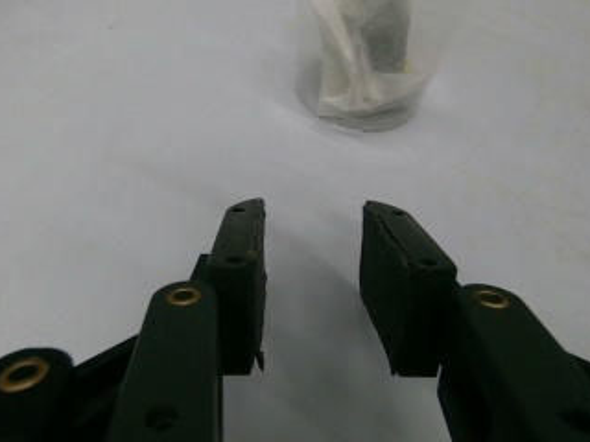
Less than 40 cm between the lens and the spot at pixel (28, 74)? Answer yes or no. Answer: yes
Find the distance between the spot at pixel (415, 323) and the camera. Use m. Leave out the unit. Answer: 0.073
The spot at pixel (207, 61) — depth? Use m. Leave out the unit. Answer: 0.164
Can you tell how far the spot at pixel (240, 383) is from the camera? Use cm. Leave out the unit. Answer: 9.9
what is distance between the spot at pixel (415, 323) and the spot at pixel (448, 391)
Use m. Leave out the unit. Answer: 0.012
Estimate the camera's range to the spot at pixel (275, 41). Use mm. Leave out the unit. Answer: 175
